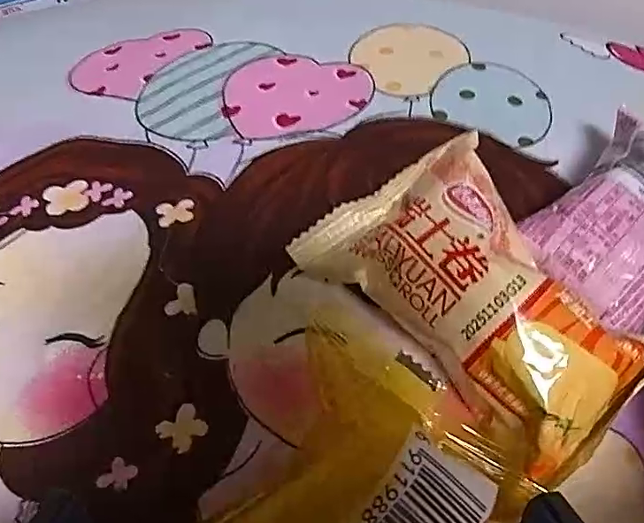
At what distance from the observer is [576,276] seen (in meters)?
0.152

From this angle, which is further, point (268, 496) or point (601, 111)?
point (601, 111)

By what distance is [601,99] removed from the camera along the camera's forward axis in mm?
243

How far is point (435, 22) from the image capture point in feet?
0.893

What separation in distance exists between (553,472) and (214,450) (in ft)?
0.290

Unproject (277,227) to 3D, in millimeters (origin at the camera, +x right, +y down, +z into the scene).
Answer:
(-15, -11, 181)

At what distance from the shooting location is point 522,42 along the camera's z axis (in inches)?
10.51

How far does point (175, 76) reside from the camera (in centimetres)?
23.3

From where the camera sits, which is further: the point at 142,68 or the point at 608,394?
the point at 142,68

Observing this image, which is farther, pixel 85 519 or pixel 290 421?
pixel 290 421

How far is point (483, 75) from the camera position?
9.58 inches

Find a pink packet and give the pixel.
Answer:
(632, 242)

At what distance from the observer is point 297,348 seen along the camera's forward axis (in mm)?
155

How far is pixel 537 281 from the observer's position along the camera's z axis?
12.4 cm

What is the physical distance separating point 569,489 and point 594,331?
4.9cm

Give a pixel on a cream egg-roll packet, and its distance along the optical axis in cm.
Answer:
(446, 287), 12.8 cm

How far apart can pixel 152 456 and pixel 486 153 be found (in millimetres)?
166

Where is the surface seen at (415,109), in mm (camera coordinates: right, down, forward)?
(40, -66, 225)

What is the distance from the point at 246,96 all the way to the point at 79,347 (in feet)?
0.420
